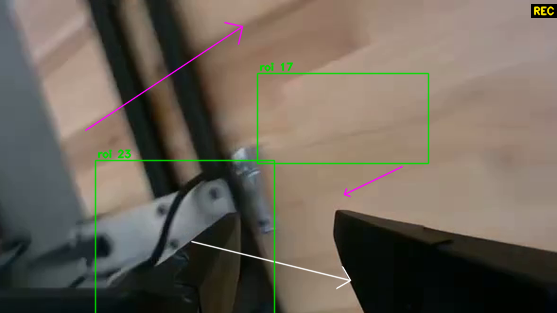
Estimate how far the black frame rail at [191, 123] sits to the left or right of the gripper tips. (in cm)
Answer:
6.4 cm left or so.
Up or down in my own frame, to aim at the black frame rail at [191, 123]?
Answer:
The gripper should go up.
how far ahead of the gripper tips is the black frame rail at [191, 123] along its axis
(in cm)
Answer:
The black frame rail at [191, 123]: 14.0 cm.
